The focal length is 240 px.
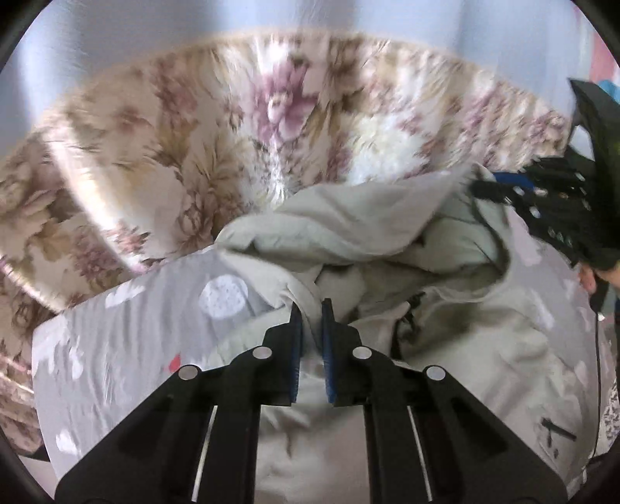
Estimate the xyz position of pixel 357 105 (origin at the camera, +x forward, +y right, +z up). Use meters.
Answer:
(0.358, 0.082, 0.248)

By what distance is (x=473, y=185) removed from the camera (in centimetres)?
15.6

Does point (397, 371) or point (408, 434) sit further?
point (397, 371)

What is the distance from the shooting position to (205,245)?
36.3 centimetres

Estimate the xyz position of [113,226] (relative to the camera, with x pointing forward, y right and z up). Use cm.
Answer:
(20.5, -22.5, 2.5)

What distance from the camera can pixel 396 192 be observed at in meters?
0.162

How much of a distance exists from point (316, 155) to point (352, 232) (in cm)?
22.3

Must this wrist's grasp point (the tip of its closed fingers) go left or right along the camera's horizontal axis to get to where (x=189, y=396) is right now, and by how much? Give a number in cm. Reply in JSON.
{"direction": "left", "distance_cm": 3.6}

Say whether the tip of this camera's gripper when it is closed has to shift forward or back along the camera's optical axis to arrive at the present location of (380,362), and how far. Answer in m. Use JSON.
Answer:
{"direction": "back", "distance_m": 0.058}

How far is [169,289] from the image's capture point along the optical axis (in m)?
0.258

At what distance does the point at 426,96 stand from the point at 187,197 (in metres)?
0.402

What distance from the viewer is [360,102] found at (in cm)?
35.2

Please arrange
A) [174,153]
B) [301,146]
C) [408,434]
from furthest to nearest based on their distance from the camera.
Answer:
[301,146], [174,153], [408,434]

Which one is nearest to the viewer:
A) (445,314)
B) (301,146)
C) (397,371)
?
(397,371)

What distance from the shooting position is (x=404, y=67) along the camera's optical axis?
0.276 m

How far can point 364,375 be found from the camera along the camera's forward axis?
2.78 inches

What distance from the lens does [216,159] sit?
13.45 inches

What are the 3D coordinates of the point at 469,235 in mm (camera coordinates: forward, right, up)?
(167, 132, 11)

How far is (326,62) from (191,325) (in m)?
0.360

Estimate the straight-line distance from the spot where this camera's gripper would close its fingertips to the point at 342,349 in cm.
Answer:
5.0

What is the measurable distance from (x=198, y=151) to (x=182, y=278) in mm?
183

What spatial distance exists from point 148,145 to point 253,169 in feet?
0.601

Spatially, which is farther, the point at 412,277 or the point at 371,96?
the point at 371,96

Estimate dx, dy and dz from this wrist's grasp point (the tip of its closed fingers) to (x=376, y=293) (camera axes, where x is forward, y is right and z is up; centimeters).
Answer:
(3.3, 4.7, 0.3)

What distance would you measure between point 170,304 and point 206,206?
185 mm

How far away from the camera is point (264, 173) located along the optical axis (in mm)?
355

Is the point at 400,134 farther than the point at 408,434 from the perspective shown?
Yes
